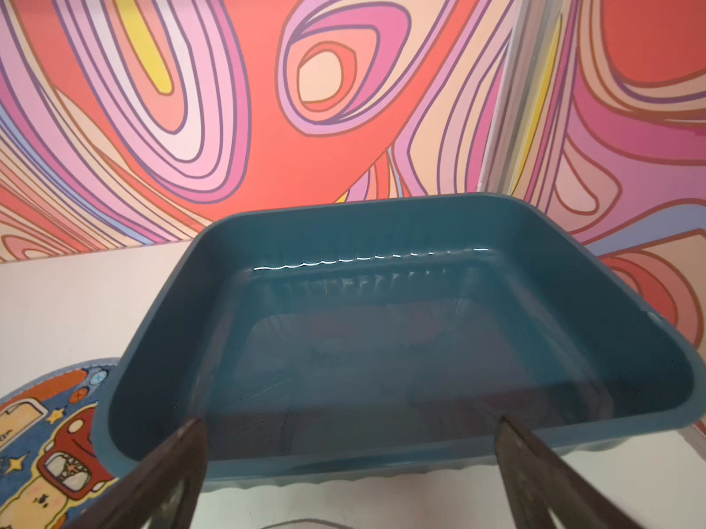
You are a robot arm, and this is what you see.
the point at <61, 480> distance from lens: 19.9 cm
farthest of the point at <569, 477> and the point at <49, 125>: the point at <49, 125>
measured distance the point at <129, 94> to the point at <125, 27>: 6.7 cm
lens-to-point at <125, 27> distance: 33.2 cm
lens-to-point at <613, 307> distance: 21.8 cm
